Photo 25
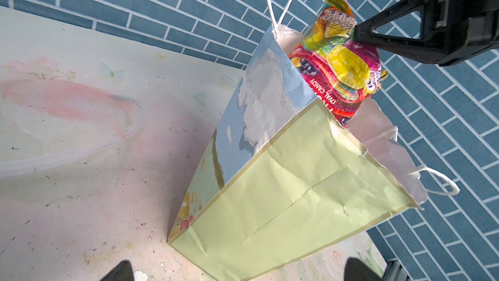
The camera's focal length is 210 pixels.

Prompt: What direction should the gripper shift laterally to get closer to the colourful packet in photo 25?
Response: right

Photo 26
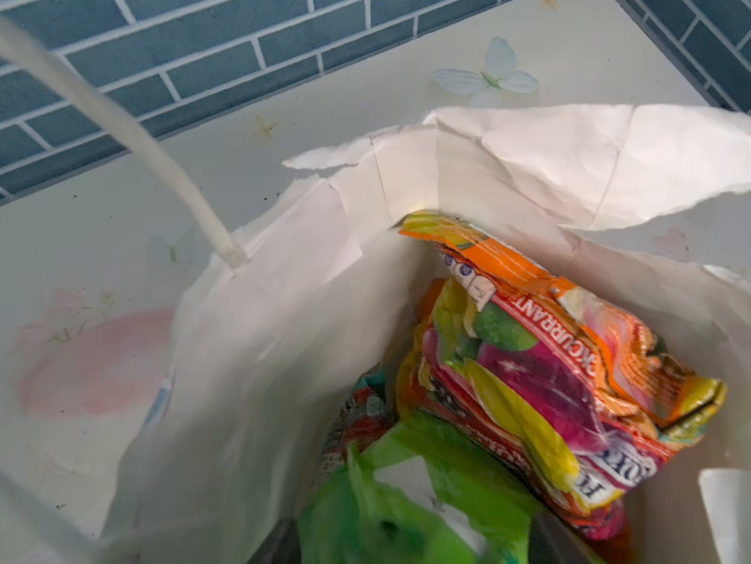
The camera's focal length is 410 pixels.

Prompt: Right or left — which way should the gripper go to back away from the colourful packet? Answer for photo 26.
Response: left

